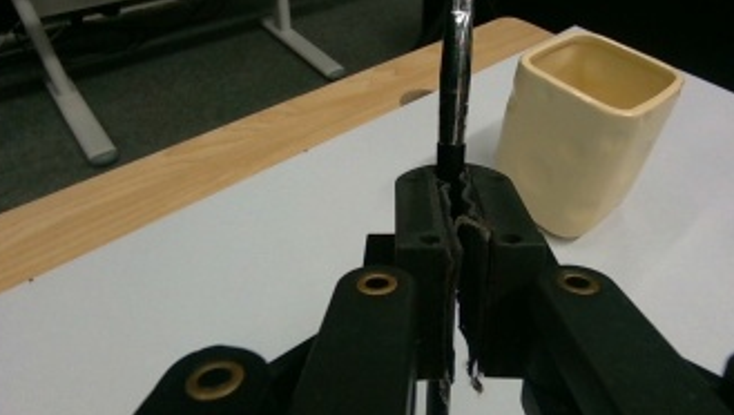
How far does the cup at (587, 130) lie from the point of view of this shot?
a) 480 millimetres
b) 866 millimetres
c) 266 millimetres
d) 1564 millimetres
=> c)
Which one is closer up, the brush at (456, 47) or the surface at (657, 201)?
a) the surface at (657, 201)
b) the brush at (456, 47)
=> b)
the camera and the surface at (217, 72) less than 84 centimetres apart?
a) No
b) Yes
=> a)
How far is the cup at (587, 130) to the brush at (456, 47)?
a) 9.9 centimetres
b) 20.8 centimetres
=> b)
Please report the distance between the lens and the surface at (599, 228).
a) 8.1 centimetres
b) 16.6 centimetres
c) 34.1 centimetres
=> c)
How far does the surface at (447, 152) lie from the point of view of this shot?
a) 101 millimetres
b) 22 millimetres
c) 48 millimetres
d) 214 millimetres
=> a)
